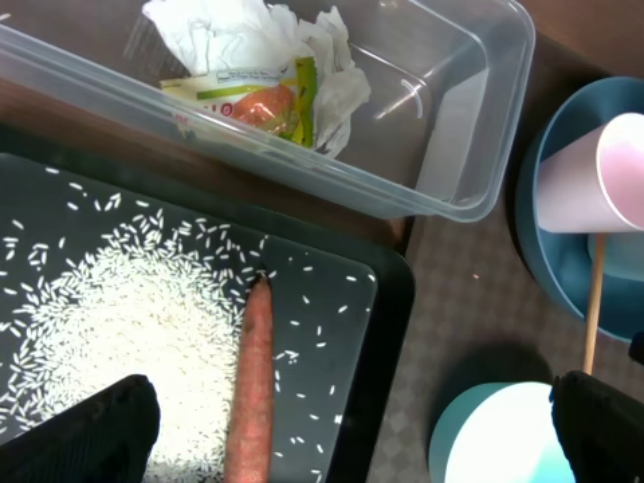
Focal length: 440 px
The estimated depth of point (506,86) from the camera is 24.4 centimeters.
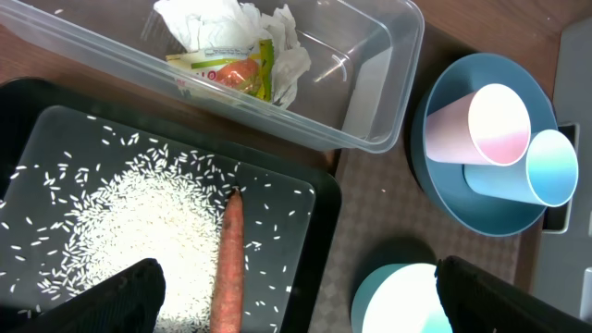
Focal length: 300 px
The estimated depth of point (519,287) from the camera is 38.0 centimeters.
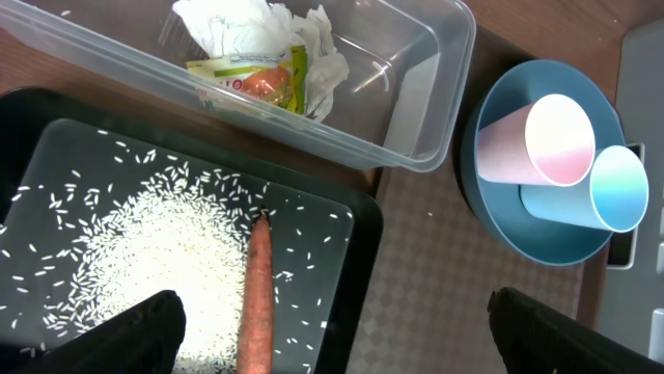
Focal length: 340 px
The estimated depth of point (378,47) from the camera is 31.5 centimeters.
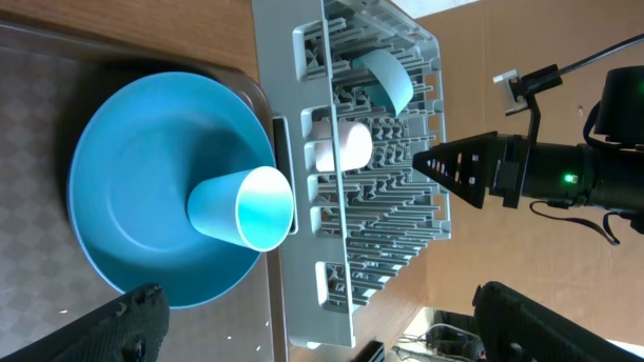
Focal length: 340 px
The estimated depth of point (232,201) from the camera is 29.1 centimeters.
